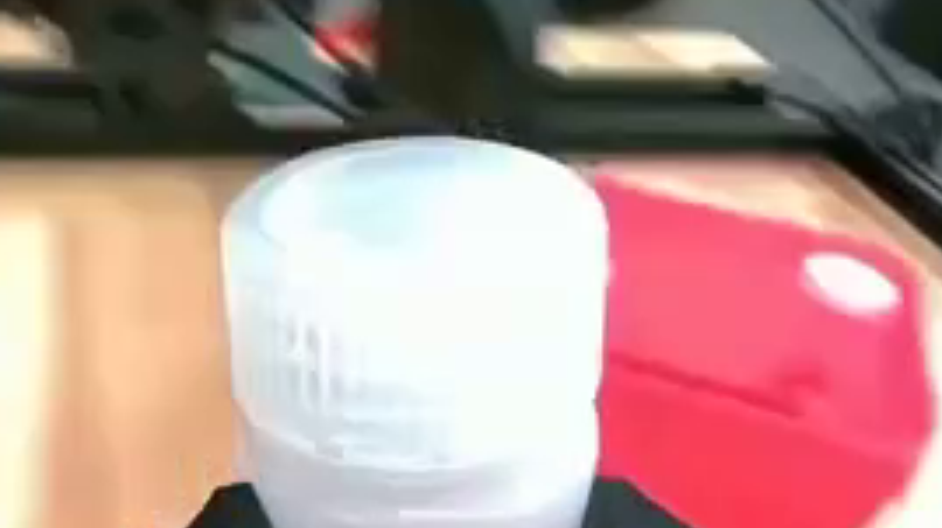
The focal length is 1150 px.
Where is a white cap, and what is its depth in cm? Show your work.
Location: (842, 281)
Endpoints: (803, 261), (894, 306)
Apparent size = sqrt((894 - 803)**2 + (306 - 261)**2) = 102 px
True size ~ 3.3 cm
Distance from the camera = focal length * true size / apparent size = 1150 * 3.3 / 102 = 37.2 cm
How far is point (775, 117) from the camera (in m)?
0.625
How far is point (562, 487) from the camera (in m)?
0.095
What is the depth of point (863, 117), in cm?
62.2
